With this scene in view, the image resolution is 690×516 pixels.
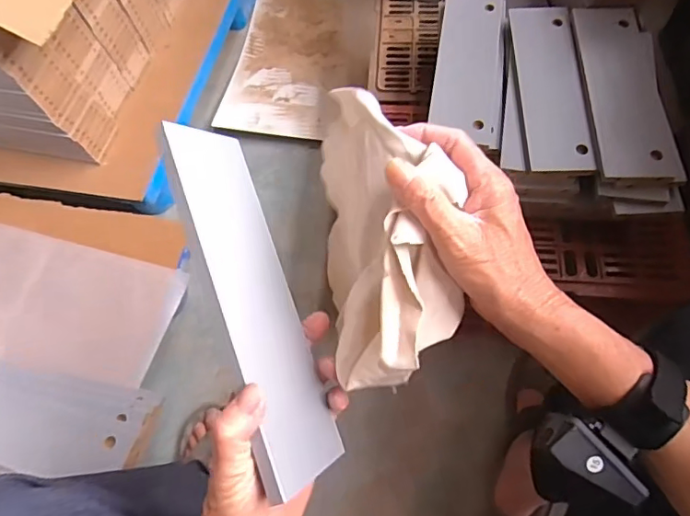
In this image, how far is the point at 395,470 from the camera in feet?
2.601

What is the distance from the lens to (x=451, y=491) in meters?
0.789

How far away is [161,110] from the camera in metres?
1.035

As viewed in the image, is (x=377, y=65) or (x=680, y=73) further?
(x=680, y=73)

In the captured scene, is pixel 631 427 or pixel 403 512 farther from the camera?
pixel 403 512

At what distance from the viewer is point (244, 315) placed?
0.369 metres

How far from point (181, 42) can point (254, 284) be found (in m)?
0.844

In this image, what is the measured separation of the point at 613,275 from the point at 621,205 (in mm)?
100

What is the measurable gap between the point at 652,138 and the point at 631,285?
0.186 meters

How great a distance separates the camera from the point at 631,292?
24.77 inches

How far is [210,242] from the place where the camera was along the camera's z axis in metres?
0.364

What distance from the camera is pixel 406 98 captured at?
2.576ft

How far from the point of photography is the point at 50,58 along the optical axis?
2.490 feet

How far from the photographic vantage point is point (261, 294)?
1.284 feet

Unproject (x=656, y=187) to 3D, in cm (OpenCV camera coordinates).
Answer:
(36.3, -8.3, 56.7)

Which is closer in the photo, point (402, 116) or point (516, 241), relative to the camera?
point (516, 241)

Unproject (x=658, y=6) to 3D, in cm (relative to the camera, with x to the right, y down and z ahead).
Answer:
(70.0, -56.2, 106.0)

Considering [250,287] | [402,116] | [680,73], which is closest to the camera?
[250,287]

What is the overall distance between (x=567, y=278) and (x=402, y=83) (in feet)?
1.284

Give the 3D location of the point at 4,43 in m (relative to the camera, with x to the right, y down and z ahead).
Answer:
(-0.440, -0.280, 0.681)

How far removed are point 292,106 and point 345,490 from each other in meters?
0.718

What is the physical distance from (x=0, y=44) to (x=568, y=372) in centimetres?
76.9

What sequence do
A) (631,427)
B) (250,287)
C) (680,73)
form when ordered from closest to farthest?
(631,427) < (250,287) < (680,73)
